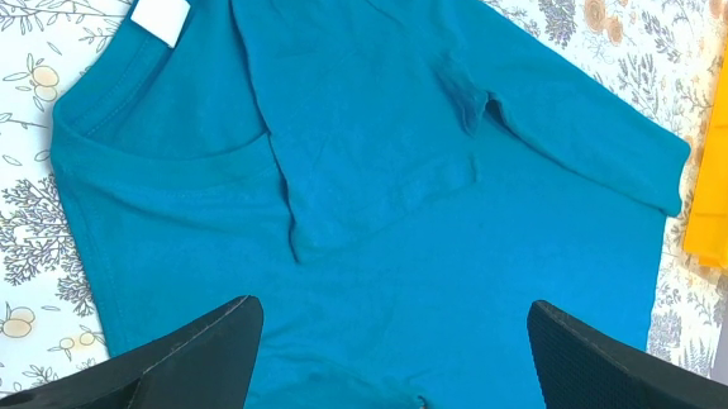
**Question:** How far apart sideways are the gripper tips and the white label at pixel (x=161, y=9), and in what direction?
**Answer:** Roughly 12.0 centimetres to the left for the white label at pixel (x=161, y=9).

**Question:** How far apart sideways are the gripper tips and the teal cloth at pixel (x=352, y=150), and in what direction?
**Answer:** Roughly 2.8 centimetres to the left for the teal cloth at pixel (x=352, y=150).

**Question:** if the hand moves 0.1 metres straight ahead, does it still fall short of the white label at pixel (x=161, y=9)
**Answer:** Yes.

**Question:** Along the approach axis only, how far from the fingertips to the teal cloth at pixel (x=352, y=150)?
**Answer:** It's 18.2 centimetres.

